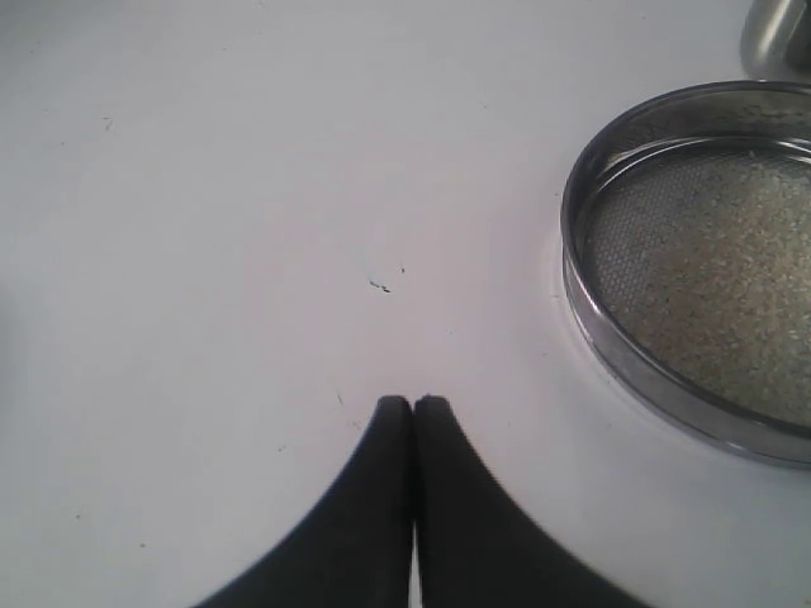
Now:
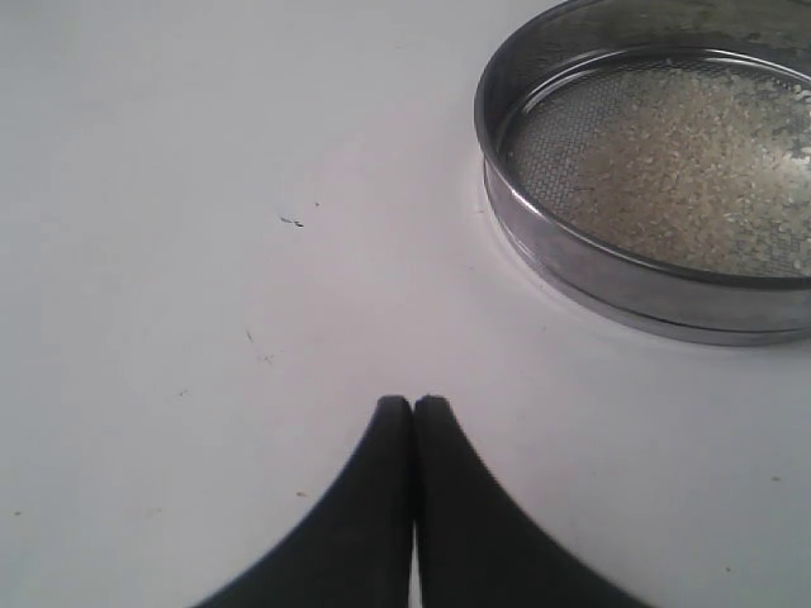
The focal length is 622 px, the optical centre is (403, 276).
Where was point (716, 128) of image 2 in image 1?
[791, 235]
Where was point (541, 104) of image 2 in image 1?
[622, 188]
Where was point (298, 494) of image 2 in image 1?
hidden
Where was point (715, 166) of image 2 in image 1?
[786, 277]
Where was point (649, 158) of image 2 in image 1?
[722, 261]
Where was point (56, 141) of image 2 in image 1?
[166, 175]
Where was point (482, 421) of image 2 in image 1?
[546, 513]
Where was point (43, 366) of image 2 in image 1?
[162, 408]
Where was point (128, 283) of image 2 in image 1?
[234, 333]
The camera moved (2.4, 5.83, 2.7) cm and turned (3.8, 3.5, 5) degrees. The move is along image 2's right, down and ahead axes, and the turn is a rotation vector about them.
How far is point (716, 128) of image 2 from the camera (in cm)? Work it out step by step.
Same point in image 1: (791, 235)
Lens distortion: small
With the camera's turn undone = (791, 235) rotated by (-3.8, -3.5, -5) degrees = (736, 246)
Shift in y = 246 - 128 = 118 px
Pixels from centre = 246 - 276 = -30 px
Depth = (focal length * move down - pixels from centre * move ahead) / shift = (622 * 5.83 - (-30) * 2.7) / 118 = (3626.26 - (-81)) / 118 = 3707.26 / 118 = 31.4 cm
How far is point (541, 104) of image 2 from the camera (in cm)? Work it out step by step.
Same point in image 1: (622, 188)
Lens distortion: small
With the camera's turn undone = (622, 188) rotated by (-3.8, -3.5, -5) degrees = (572, 214)
Shift in y = 214 - 104 = 110 px
Pixels from centre = 214 - 276 = -62 px
Depth = (focal length * move down - pixels from centre * move ahead) / shift = (622 * 5.83 - (-62) * 2.7) / 110 = (3626.26 - (-167.4)) / 110 = 3793.66 / 110 = 34.5 cm
